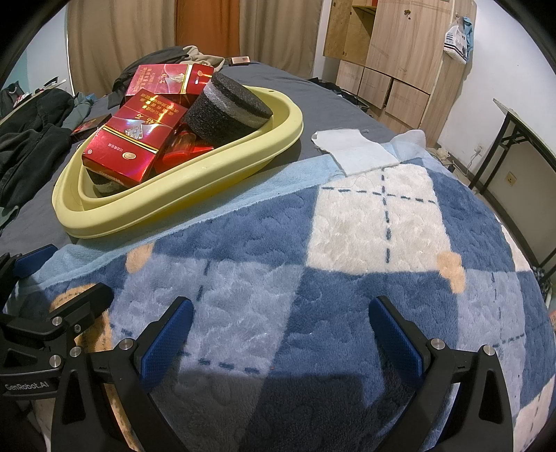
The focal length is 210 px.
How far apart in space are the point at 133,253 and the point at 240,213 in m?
0.11

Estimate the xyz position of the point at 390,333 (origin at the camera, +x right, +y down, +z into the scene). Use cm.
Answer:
(5.8, 4.9, 9.3)

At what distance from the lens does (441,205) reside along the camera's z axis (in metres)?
0.22

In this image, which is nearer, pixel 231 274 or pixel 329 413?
pixel 329 413

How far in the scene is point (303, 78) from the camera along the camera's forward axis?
1.75 meters

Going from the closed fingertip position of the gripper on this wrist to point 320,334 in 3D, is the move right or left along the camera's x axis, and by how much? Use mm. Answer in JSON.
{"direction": "right", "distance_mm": 29}

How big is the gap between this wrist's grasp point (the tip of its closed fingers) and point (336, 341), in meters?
0.05

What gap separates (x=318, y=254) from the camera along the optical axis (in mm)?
177

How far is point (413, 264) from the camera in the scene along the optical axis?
0.17 m

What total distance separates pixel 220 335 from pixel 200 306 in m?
0.03

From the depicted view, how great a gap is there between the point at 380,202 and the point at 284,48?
2.04 m

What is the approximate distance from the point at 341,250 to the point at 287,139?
12.6cm

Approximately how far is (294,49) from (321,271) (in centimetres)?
217.0

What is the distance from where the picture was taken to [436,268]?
0.17 meters

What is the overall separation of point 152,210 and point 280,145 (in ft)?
0.45

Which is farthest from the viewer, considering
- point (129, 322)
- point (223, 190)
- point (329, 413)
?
point (223, 190)

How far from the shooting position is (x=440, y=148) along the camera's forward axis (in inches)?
54.46

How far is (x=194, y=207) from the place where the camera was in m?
0.20

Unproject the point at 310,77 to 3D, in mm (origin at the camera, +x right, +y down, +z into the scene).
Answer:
(342, -1617, 1778)

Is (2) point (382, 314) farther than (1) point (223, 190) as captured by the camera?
No

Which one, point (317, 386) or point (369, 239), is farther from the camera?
point (369, 239)

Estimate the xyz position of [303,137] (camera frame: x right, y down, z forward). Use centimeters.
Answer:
(4.0, -14.5, 29.6)

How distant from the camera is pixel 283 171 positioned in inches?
9.45

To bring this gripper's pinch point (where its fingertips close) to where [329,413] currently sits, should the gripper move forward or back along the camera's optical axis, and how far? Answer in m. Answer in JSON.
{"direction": "back", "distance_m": 0.027}

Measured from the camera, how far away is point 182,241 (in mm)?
180

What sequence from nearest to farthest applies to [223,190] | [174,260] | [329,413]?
[329,413], [174,260], [223,190]

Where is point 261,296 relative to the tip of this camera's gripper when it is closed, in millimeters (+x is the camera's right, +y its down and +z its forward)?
(-12, 6, 26)
